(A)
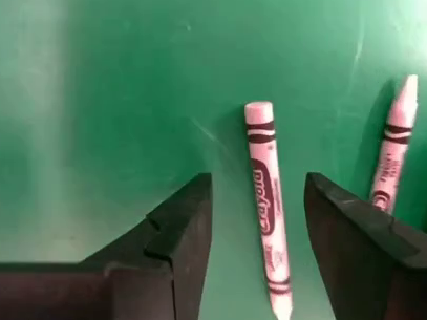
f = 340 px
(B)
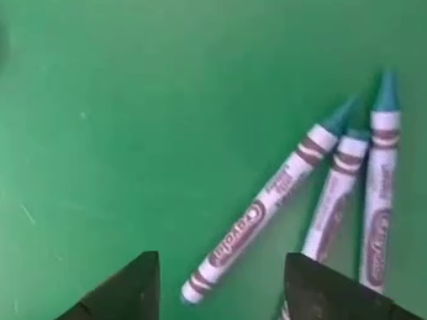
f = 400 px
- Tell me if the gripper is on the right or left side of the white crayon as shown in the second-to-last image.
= left
